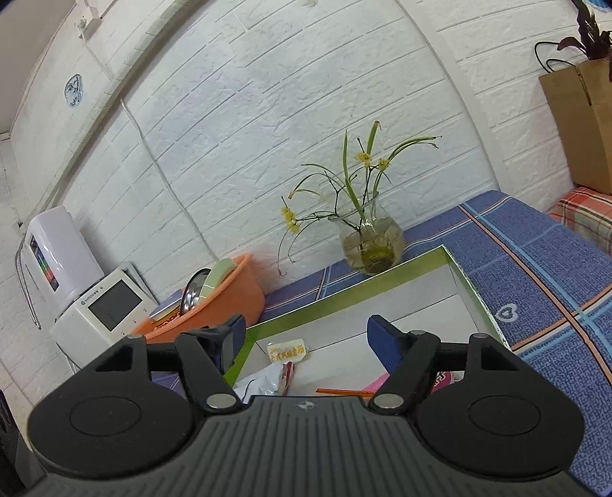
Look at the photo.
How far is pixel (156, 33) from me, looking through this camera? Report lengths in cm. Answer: Its depth is about 44.5cm.
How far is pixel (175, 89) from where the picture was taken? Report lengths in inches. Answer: Somewhere near 21.4in.
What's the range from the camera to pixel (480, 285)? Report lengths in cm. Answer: Pixel (480, 285) sits about 29.5cm away.
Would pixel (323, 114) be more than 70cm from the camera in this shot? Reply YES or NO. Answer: NO
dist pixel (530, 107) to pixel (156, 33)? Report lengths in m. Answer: Somewhere around 0.844m.
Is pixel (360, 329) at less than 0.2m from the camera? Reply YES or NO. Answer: NO
